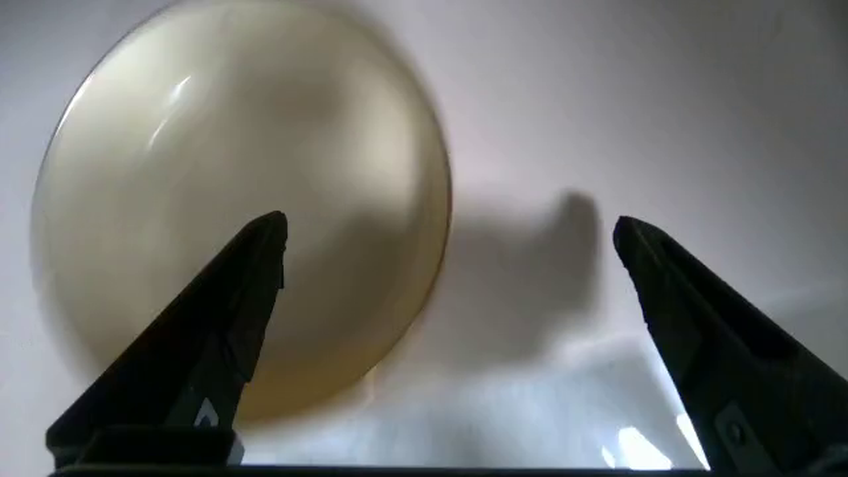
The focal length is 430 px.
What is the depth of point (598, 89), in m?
0.139
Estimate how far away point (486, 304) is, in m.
0.142
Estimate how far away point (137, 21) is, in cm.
17.3
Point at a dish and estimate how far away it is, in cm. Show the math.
Pixel: (240, 211)
Opposite edges: (55, 136), (437, 272)
Span in the image = sqrt((437 - 55)**2 + (272 - 136)**2) = 405 px
Actual span ~ 14.3 cm
Distance = focal length * actual span / span in the image = 430 * 14.3 / 405 = 15.2 cm
